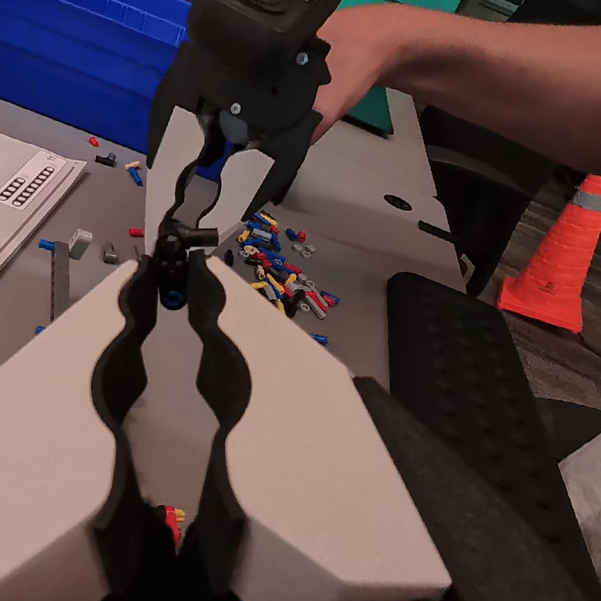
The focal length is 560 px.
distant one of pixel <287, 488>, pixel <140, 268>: pixel <140, 268>
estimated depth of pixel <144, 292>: 12.2 centimetres
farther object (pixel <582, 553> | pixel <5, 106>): pixel <5, 106>
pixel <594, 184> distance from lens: 228.7 centimetres
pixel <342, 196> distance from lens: 63.9 centimetres
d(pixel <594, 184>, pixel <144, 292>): 242.6 centimetres
